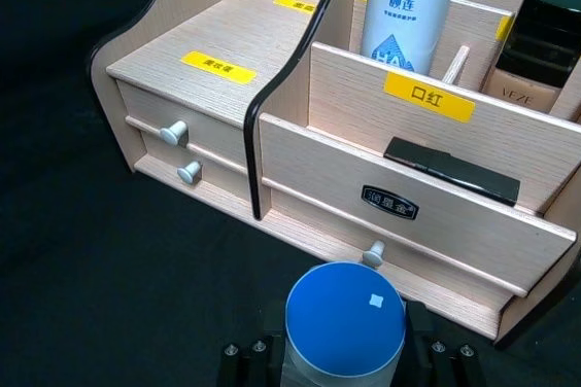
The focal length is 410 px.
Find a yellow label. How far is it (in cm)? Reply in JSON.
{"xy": [424, 96], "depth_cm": 22.0}
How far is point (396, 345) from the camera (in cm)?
15.0
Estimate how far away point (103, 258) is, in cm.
25.0
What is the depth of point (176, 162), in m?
0.288
